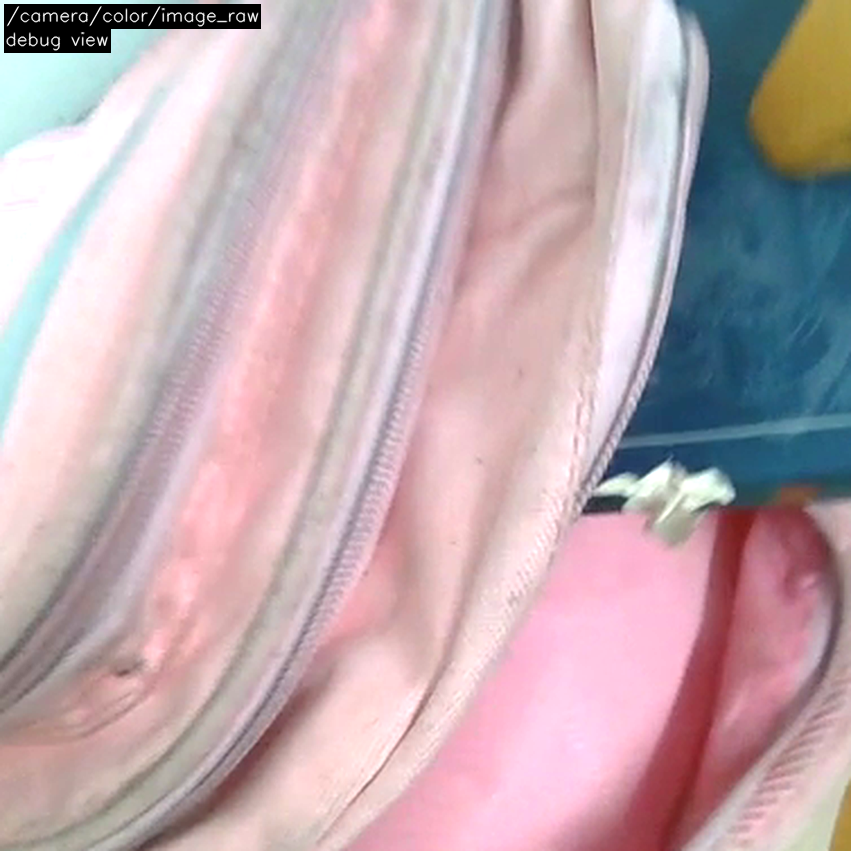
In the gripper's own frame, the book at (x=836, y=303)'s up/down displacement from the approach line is 3.9 cm up.
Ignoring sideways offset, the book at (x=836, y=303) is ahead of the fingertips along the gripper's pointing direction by 7.1 cm.
